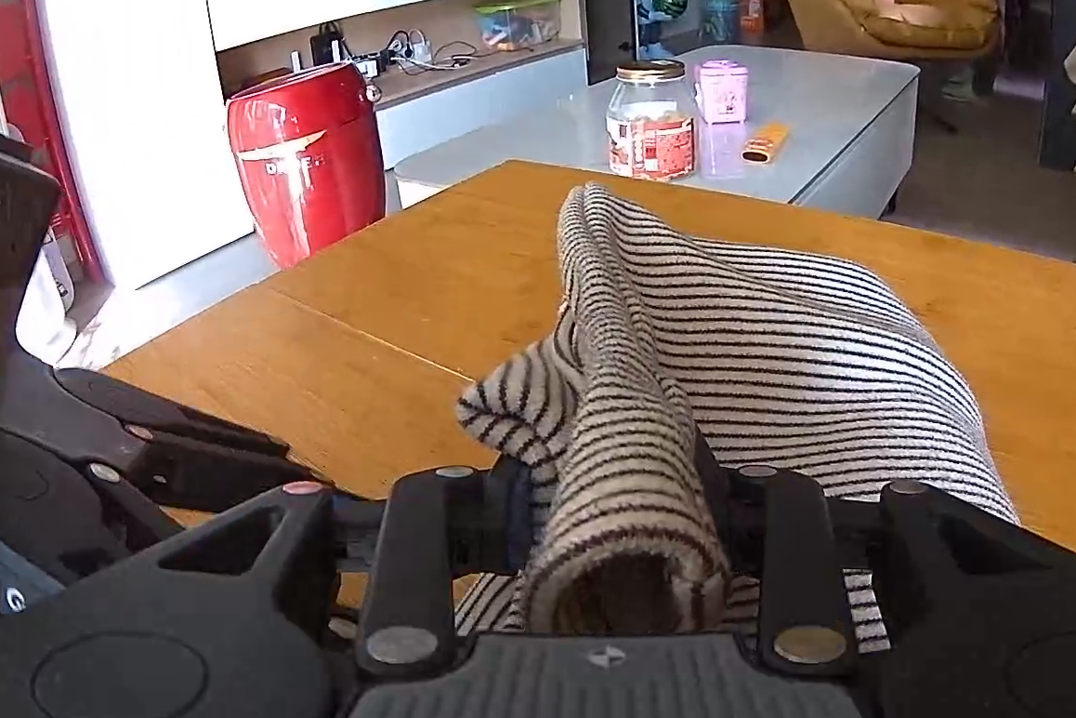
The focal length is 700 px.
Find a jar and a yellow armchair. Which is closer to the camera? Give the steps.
Jar: pixel (652, 110), depth ≈ 80.1 cm
Yellow armchair: pixel (854, 1), depth ≈ 198.3 cm
Depths: 80.1 < 198.3
Closer to the camera: jar
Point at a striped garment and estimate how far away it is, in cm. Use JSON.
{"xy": [796, 362], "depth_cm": 16.6}
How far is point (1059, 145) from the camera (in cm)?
185.9
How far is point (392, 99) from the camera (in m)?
2.180
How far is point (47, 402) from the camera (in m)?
0.137
